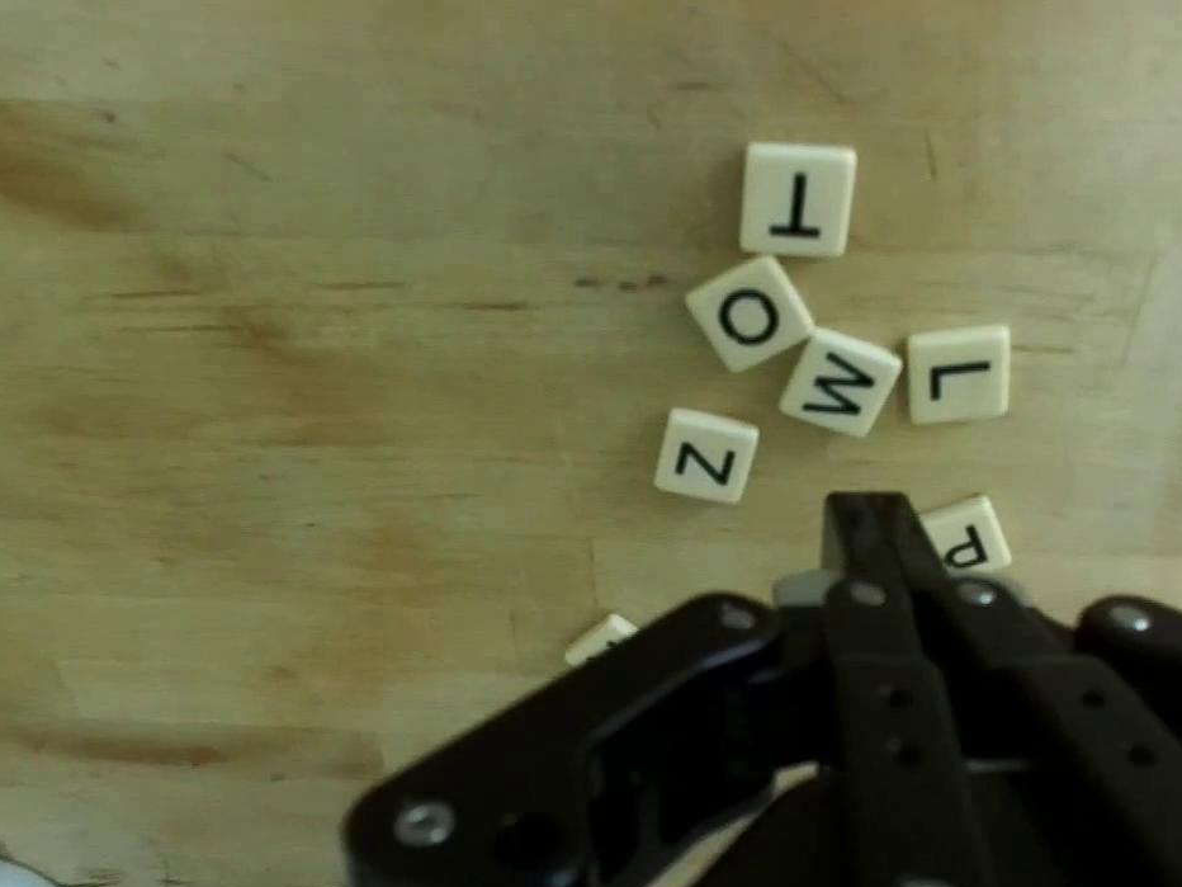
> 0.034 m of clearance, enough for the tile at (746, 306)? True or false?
True
